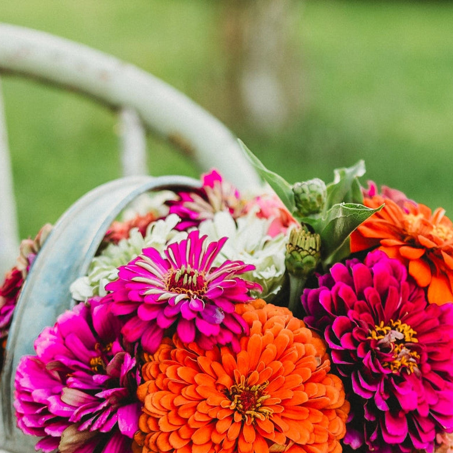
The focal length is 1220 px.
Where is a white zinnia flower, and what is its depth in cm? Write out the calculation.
Position in the image: (250, 248)
Endpoints: (216, 214), (281, 278)
Apparent size = sqrt((281 - 216)^2 + (278 - 214)^2) = 91 px
True size ≈ 4.5 cm
Distance = focal length * true size / apparent size = 1220 * 4.5 / 91 = 60.3 cm
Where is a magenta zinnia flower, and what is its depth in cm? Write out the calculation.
Position in the image: (392, 357)
Endpoints: (351, 261), (431, 450)
Apparent size = sqrt((431 - 351)^2 + (450 - 261)^2) = 205 px
True size ≈ 9.5 cm
Distance = focal length * true size / apparent size = 1220 * 9.5 / 205 = 56.5 cm
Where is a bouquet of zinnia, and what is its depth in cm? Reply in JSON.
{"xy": [262, 343], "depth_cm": 55.2}
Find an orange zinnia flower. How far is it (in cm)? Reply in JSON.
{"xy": [241, 419], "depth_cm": 54.7}
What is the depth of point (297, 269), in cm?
58.3
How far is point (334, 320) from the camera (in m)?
0.562
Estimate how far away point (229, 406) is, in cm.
54.7
